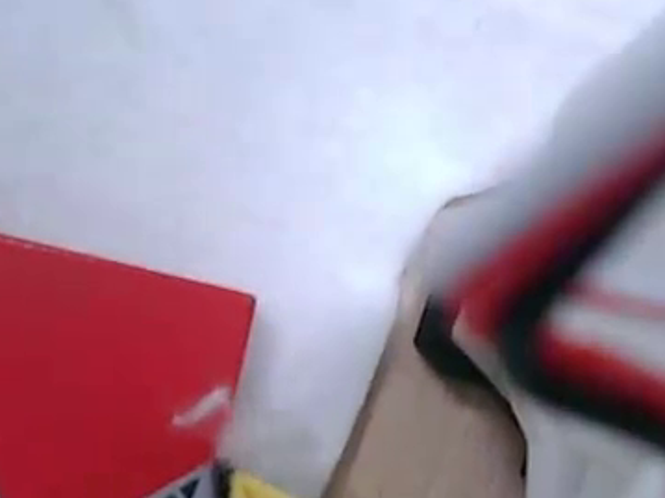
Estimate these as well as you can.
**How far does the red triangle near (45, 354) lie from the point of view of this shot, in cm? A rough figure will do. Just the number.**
12

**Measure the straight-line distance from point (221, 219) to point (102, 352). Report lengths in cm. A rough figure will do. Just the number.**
3

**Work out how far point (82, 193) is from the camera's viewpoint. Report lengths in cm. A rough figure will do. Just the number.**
13

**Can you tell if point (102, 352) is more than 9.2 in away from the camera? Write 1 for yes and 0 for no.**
0

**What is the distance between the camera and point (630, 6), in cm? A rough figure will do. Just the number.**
14

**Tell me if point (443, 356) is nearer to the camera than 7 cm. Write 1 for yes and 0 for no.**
0

